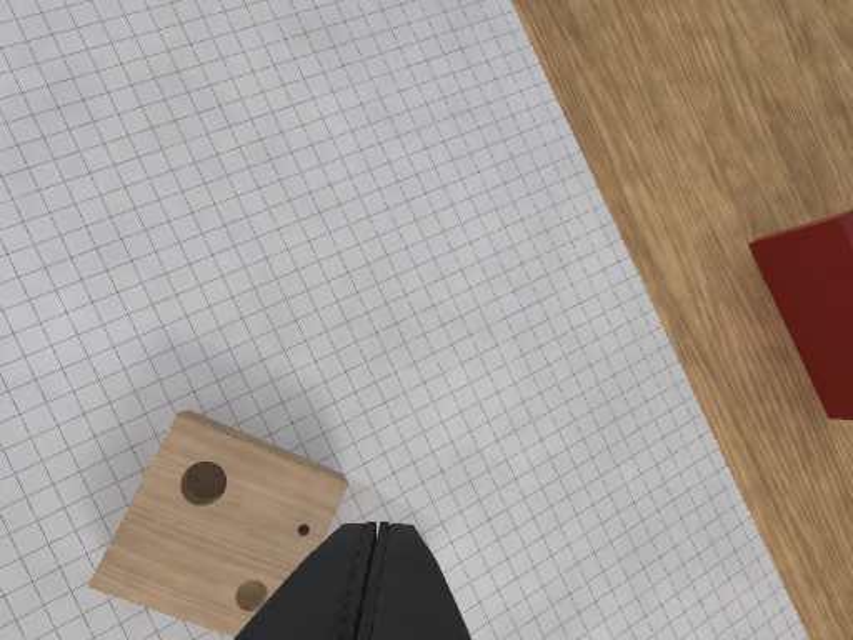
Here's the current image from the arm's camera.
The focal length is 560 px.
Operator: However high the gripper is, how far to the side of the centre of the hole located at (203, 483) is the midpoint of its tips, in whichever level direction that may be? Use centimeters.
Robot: roughly 6 centimetres
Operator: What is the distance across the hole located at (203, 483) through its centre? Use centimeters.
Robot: roughly 2 centimetres
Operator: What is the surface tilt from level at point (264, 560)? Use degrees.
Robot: roughly 0°
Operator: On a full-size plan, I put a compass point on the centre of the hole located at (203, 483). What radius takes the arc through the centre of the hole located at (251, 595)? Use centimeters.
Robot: roughly 6 centimetres
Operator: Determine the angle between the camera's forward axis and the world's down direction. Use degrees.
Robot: roughly 15°
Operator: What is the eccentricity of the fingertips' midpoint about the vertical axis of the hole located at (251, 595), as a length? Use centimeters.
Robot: roughly 7 centimetres
